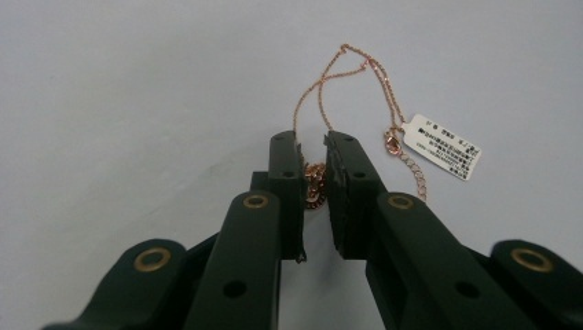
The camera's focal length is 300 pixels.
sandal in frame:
false
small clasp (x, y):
column 392, row 142
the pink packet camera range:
pink packet not found
